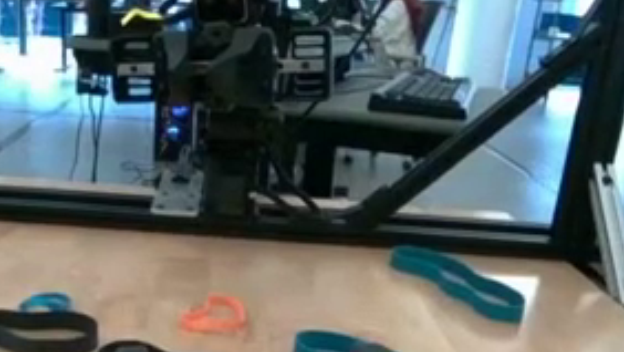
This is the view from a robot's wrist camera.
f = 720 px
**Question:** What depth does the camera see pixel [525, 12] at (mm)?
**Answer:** approx. 4779 millimeters

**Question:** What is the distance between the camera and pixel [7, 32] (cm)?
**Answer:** approx. 472.7 centimeters

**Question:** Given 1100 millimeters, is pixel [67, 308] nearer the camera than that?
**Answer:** yes

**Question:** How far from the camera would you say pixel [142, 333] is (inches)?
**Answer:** approx. 20.2 inches

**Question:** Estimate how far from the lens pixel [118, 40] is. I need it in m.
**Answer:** approx. 0.590 meters

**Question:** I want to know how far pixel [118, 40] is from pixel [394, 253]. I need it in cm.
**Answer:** approx. 33.6 centimeters

